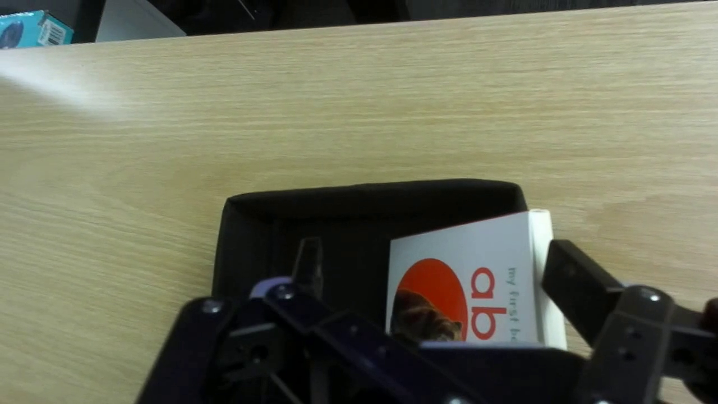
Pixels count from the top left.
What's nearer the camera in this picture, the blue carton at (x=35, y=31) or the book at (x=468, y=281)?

book

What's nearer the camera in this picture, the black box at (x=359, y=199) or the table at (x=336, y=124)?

black box

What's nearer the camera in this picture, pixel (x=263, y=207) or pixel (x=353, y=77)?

pixel (x=263, y=207)

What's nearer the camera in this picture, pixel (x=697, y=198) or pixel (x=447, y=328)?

pixel (x=447, y=328)

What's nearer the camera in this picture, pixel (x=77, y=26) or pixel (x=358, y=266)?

pixel (x=358, y=266)

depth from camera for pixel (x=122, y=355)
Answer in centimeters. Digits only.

33

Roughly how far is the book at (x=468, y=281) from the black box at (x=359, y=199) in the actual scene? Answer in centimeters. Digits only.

8

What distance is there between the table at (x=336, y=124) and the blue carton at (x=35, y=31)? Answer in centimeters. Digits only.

63

